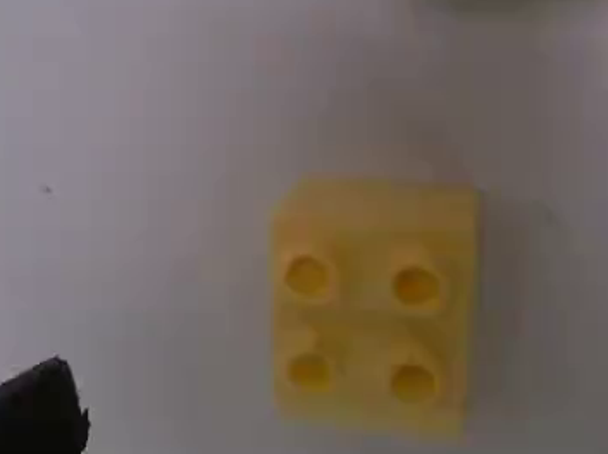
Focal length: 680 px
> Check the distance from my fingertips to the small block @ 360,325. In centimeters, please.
roughly 1.4 centimetres
